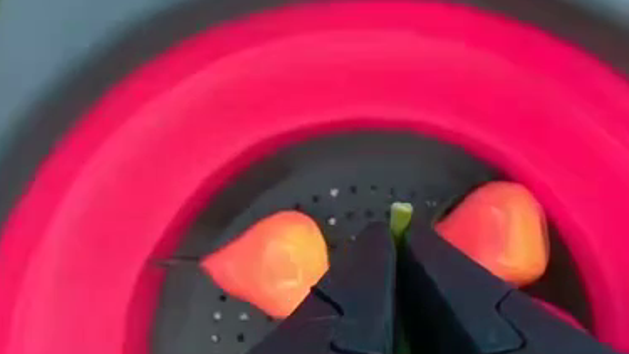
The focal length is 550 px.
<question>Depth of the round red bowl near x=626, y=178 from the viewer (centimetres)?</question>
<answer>Approximately 13.1 cm.</answer>
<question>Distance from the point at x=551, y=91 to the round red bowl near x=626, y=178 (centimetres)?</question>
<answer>Approximately 2.9 cm.</answer>
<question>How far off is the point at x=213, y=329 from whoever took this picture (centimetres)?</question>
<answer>Approximately 18.0 cm.</answer>
